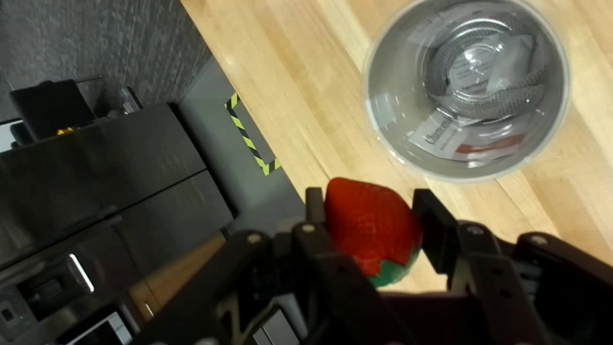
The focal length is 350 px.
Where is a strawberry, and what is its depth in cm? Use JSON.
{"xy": [368, 227], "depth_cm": 14.2}
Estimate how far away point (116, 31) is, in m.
2.45
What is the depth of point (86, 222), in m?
1.91
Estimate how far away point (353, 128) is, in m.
0.37
